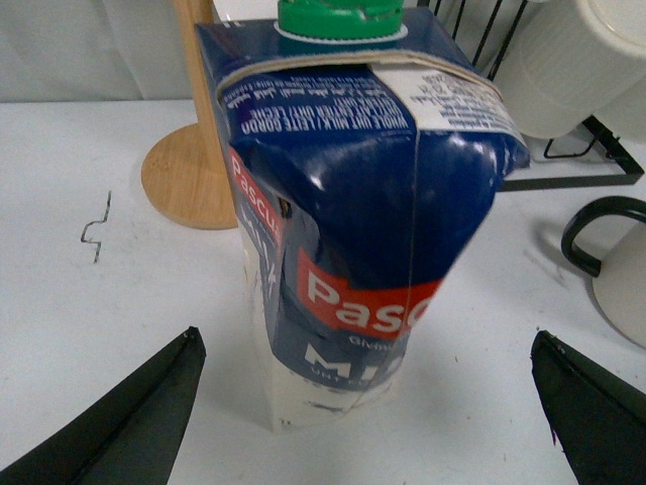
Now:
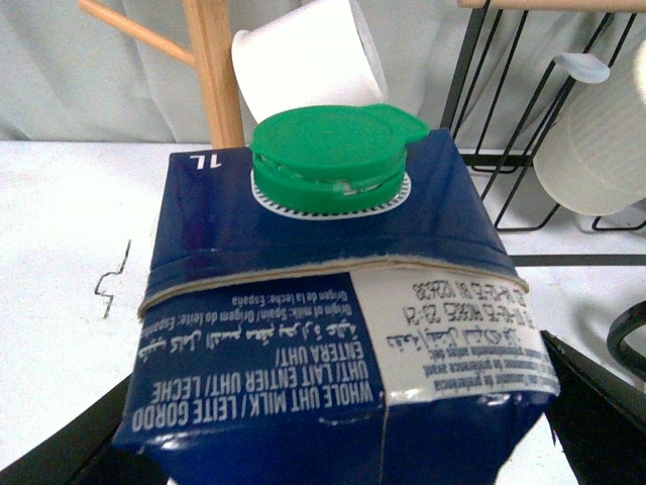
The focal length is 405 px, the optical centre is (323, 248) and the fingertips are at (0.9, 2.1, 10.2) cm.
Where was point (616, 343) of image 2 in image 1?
[568, 243]
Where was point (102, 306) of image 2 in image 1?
[91, 252]
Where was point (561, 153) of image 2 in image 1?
[515, 78]
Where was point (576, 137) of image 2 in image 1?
[528, 60]
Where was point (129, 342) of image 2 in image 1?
[123, 281]
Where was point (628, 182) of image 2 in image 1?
[572, 99]
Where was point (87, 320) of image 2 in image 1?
[78, 266]
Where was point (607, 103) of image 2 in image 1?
[554, 21]
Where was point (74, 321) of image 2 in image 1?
[66, 267]
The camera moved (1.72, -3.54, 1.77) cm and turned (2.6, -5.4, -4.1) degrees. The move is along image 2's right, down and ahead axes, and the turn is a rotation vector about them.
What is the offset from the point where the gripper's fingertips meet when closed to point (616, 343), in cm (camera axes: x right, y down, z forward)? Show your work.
In image 1: (568, 243)
Lens distortion: small
Corrected for the turn = (568, 243) rotated by (-2.6, 5.4, 4.1) degrees = (623, 282)
Disparity in y = 282 - 343 = -61 px
Pixels from centre = 282 - 248 = 34 px
Depth = (focal length * move down - pixels from centre * move ahead) / disparity = (405 * (-3.54) - 34 * 1.77) / (-61) = (-1433.7 - 60.18) / (-61) = -1493.88 / (-61) = 24.5 cm
Right of the camera ~ 18.0 cm
Down from the camera ~ 5.7 cm
Offset = (right, down, depth) - fingertips = (18.0, 5.7, 24.5) - (0.9, 2.1, 10.2) = (17.1, 3.6, 14.3) cm
If I closed now, would that point be between the fingertips? no
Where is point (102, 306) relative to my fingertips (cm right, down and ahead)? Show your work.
In image 1: (91, 252)
Lens distortion: small
Corrected for the turn = (91, 252) rotated by (-2.6, 5.4, 4.1) degrees = (139, 255)
Disparity in y = 255 - 306 = -51 px
Pixels from centre = 255 - 248 = 7 px
Depth = (focal length * move down - pixels from centre * move ahead) / disparity = (405 * (-3.54) - 7 * 1.77) / (-51) = (-1433.7 - 12.39) / (-51) = -1446.09 / (-51) = 28.4 cm
Right of the camera = (x - centre x) * depth / focal length = (102 - 323) * 28.4 / 405 = -15.5 cm
Down from the camera = (y - centre y) * depth / focal length = (306 - 248) * 28.4 / 405 = 4.1 cm
Offset = (right, down, depth) - fingertips = (-15.5, 4.1, 28.4) - (0.9, 2.1, 10.2) = (-16.4, 2.0, 18.2) cm
If I closed now, would that point be between the fingertips? no
